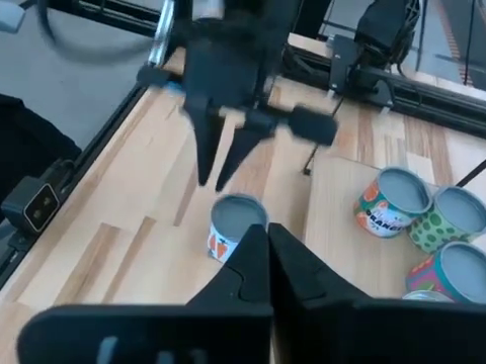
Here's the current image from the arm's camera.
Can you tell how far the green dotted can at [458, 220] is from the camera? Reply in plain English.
In camera coordinates, the green dotted can at [458, 220] has a depth of 35.8 cm.
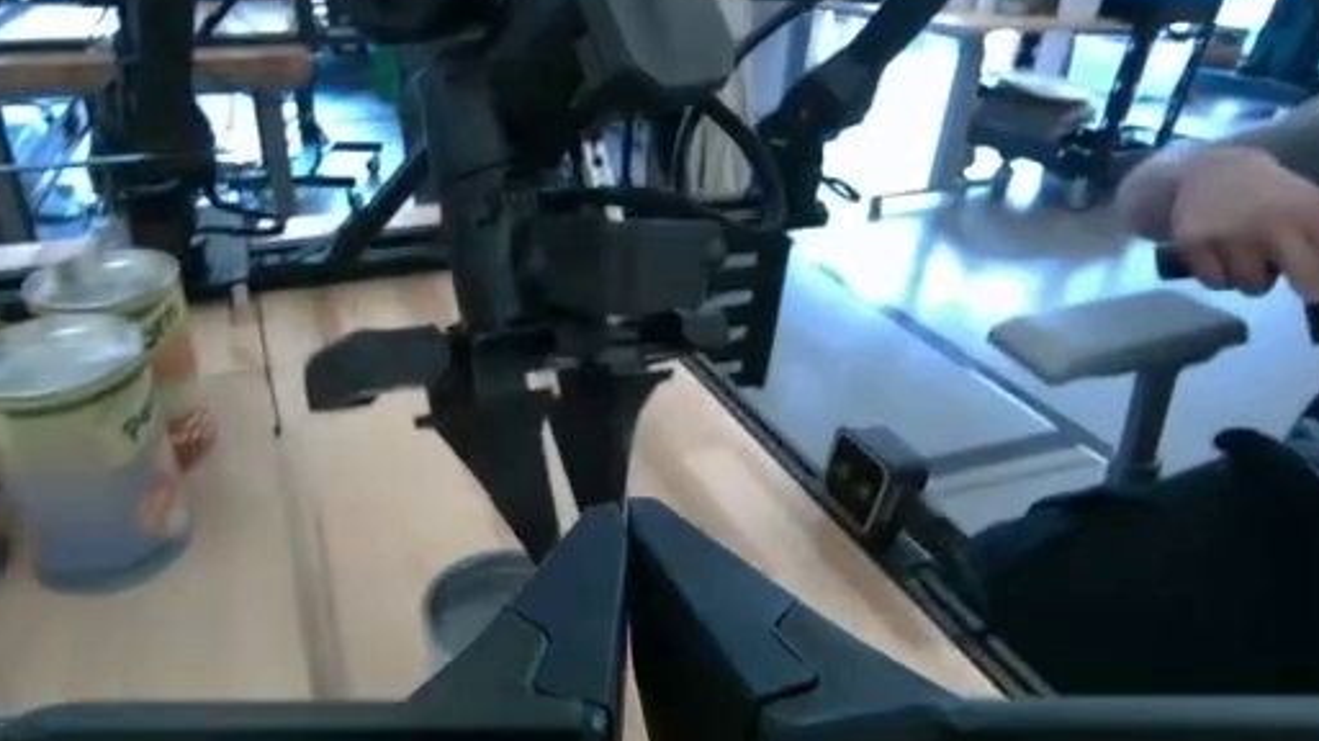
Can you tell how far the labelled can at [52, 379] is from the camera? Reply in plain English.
In camera coordinates, the labelled can at [52, 379] has a depth of 31.3 cm.
